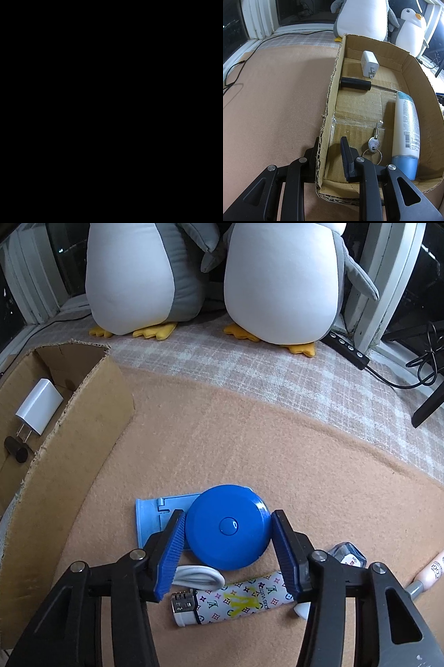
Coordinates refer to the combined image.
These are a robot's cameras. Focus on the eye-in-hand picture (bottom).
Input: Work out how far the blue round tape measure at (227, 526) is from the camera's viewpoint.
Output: ~109 millimeters
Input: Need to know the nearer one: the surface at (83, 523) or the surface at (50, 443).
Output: the surface at (50, 443)
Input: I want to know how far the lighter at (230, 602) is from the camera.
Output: ~95 millimeters
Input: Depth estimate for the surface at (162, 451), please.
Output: ~153 millimeters
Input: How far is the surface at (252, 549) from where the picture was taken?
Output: ~105 millimeters
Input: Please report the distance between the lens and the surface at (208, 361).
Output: ~201 millimeters
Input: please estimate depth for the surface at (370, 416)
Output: ~168 millimeters
